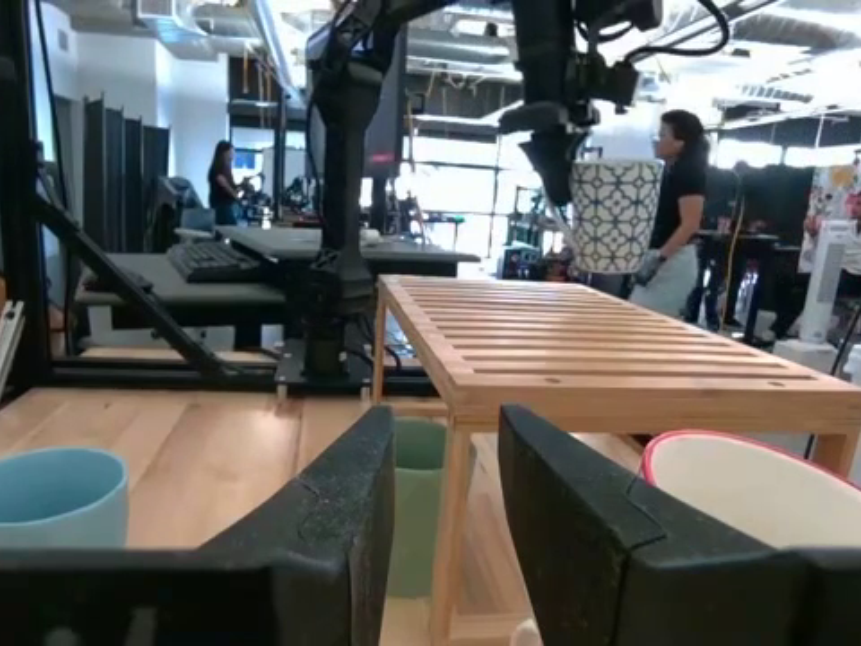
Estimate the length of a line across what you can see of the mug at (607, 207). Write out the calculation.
Real size ≈ 11.0 cm
Endpoints: (607, 160), (607, 273)
Size in the image = 273 - 160 = 113 px
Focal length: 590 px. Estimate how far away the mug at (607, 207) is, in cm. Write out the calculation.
Depth = focal length * real size / size in the image = 590 * 11.0 / 113 = 57.4 cm
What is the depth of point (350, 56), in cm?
66.5
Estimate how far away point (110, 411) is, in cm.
64.1
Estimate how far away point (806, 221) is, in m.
3.601
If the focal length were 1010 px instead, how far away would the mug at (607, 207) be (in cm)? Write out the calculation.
Depth = focal length * real size / size in the image = 1010 * 11.0 / 113 = 98.3 cm
